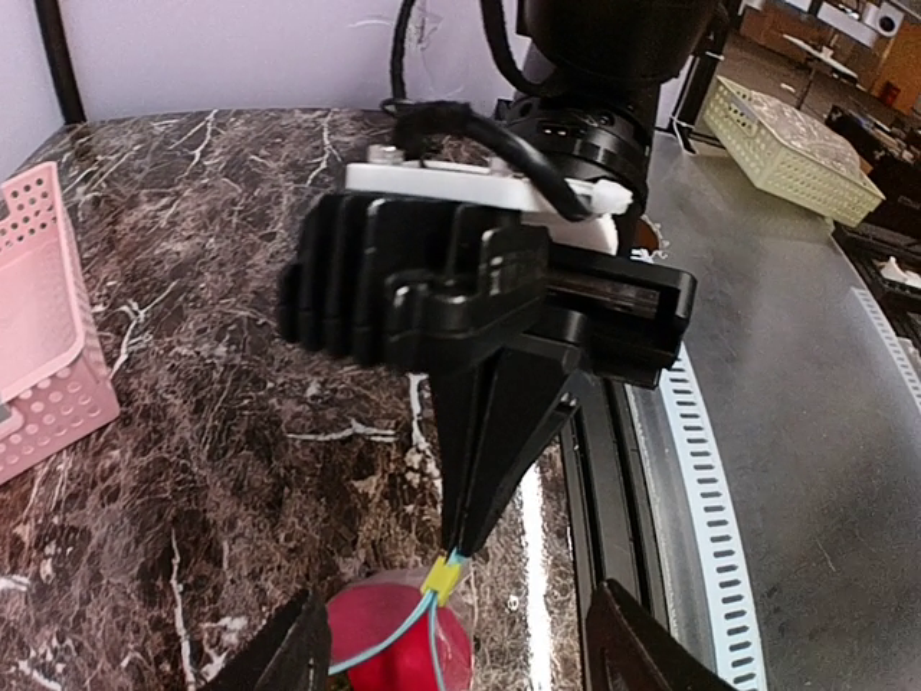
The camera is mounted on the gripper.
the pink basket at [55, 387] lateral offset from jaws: Left: 24cm
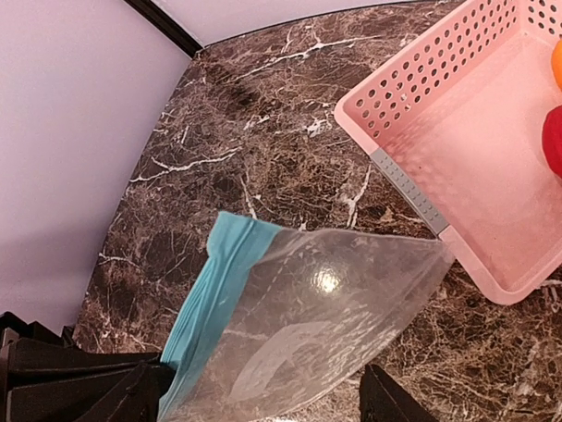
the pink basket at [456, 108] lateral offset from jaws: Right: 20cm
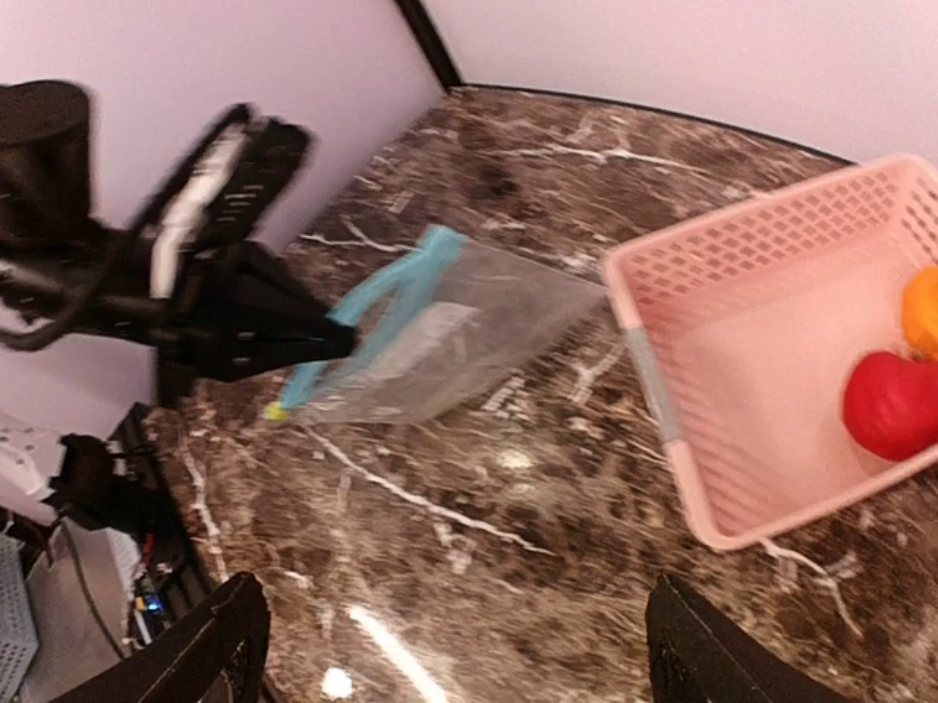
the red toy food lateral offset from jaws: Right: 25cm
